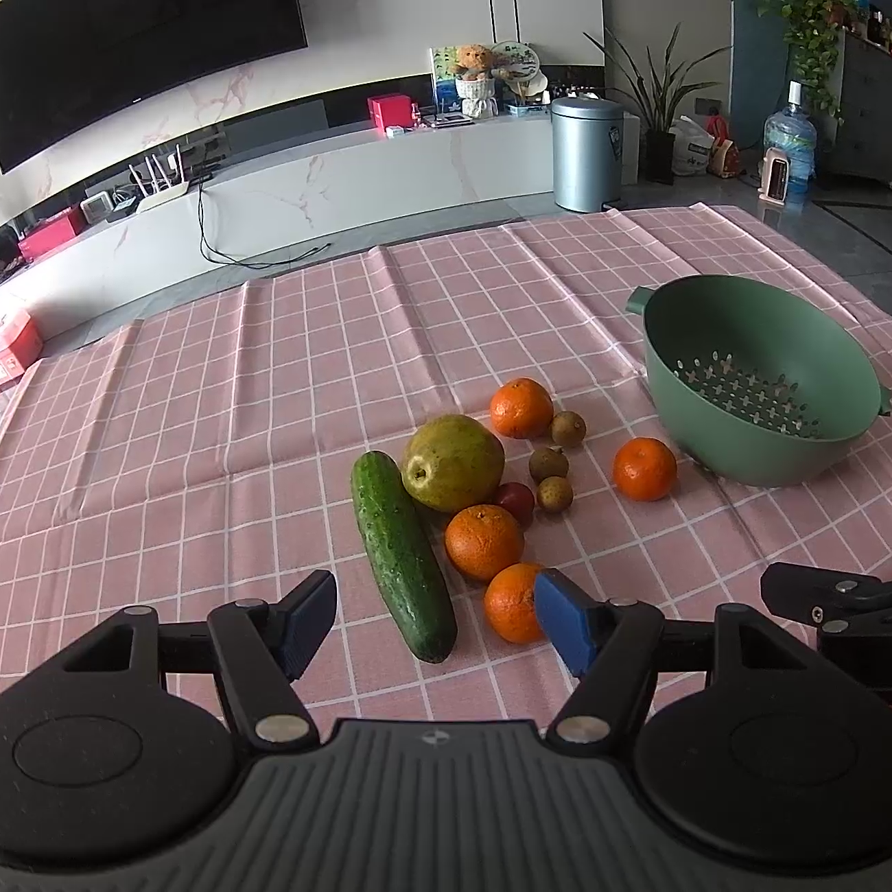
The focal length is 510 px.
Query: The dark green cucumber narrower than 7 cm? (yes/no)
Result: Yes
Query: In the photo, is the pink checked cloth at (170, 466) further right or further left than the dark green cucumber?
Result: left
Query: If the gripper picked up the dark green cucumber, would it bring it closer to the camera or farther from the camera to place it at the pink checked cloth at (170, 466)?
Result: farther
